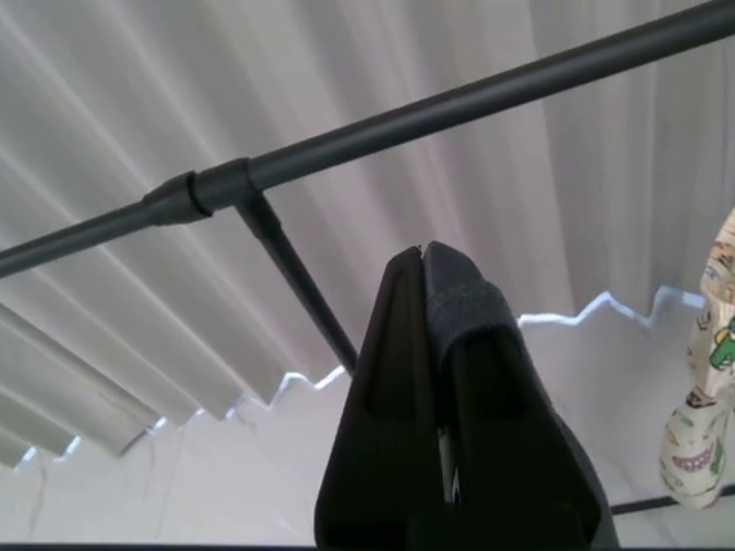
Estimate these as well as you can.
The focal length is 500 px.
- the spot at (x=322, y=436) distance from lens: 1486mm
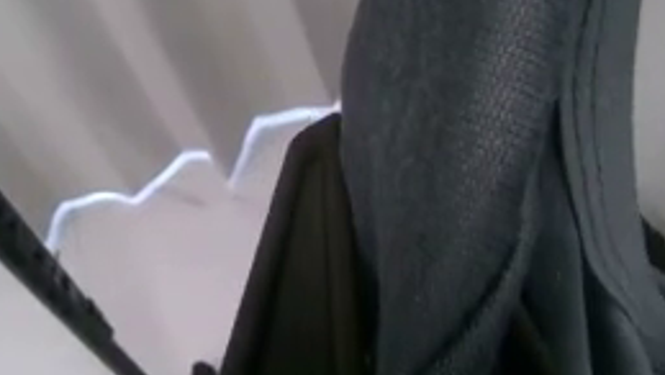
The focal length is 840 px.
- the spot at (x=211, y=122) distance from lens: 1530mm
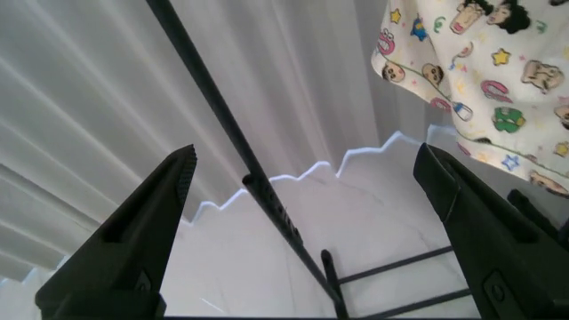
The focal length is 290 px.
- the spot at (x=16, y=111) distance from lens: 940mm
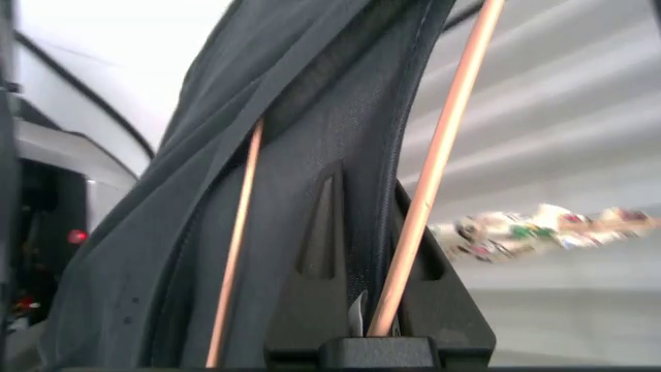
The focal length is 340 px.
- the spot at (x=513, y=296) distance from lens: 1081mm
